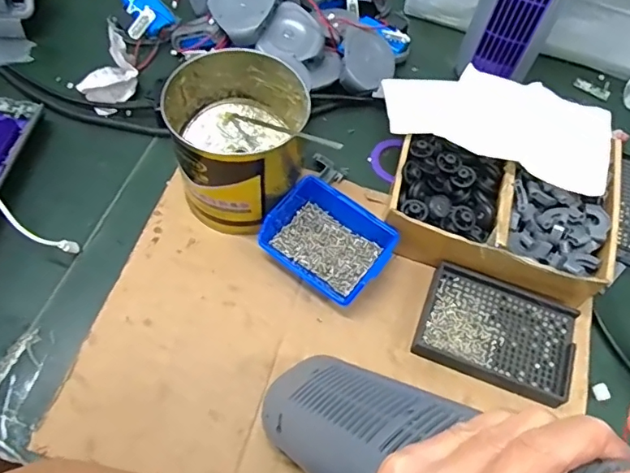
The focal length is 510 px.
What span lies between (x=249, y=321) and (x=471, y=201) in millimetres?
232

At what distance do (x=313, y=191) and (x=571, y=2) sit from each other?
1.299 feet

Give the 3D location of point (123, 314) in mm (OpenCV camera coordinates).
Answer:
(-168, 69, 454)

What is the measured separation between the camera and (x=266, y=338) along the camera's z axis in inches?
17.76

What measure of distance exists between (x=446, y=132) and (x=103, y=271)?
0.343 meters

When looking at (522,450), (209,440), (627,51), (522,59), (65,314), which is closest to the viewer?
(522,450)

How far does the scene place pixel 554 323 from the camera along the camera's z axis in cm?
46.3

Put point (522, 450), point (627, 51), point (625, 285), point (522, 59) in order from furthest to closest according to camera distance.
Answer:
point (627, 51)
point (522, 59)
point (625, 285)
point (522, 450)

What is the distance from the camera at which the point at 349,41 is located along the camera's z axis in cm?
56.9

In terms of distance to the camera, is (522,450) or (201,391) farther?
(201,391)

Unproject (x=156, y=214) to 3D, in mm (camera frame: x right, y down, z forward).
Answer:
(-154, -22, 500)

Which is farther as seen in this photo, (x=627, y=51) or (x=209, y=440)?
(x=627, y=51)

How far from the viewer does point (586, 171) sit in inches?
18.13

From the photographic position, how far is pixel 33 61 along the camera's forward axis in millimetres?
572

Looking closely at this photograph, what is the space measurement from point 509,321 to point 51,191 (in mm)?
448

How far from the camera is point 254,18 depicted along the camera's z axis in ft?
1.796

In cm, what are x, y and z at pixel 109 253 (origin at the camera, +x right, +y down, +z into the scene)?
(-19.0, 1.5, 47.8)

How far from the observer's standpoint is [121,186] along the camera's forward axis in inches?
20.14

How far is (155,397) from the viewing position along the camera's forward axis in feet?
1.391

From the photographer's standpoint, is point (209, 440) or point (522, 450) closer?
point (522, 450)

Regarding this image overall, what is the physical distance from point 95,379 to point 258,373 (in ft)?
0.441

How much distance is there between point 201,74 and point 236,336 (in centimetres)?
23.4

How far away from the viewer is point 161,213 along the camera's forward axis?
503mm
